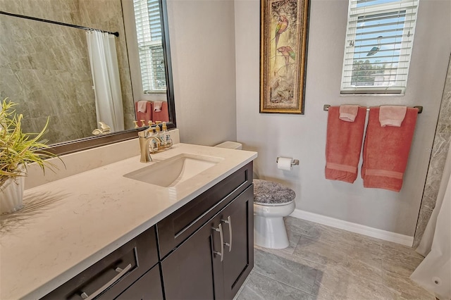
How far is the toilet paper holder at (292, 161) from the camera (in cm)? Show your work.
Opposite edges: (276, 159), (299, 163)
Actual size ≈ 21.3 cm
Size in the image = √((299 - 276)² + (163 - 159)²) = 23 px
Focal length ≈ 230 px
Distance = focal length × actual size / size in the image = 230 × 21.3 / 23 = 213.0 cm
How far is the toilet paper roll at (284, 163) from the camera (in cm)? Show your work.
Opposite edges: (276, 163), (292, 163)
Actual size ≈ 14.1 cm
Size in the image = 292 - 276 = 16 px
Distance = focal length × actual size / size in the image = 230 × 14.1 / 16 = 202.7 cm
